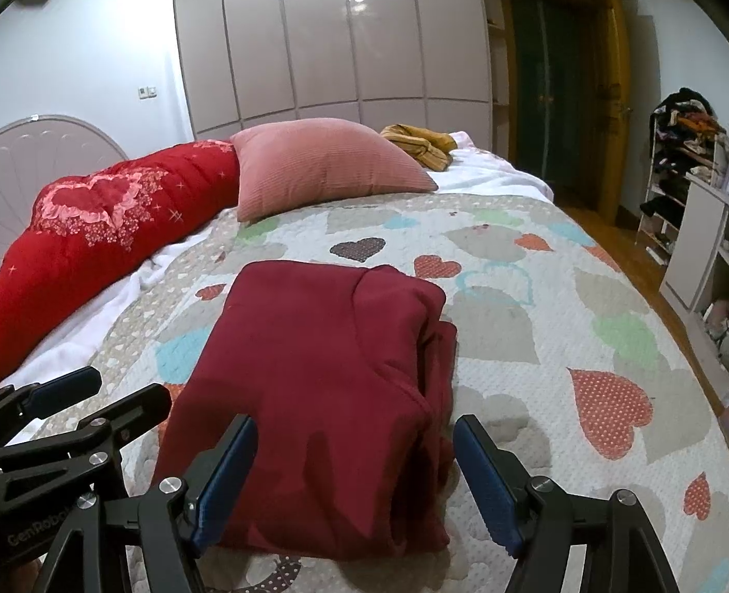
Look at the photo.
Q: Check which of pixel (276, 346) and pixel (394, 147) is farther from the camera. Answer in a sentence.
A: From the camera's viewpoint, the farther of pixel (276, 346) and pixel (394, 147) is pixel (394, 147).
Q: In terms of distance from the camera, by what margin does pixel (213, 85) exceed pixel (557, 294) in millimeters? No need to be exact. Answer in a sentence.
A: Along the optical axis, pixel (213, 85) is offset behind pixel (557, 294) by 1399 mm.
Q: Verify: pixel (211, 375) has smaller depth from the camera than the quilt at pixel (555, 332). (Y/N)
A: Y
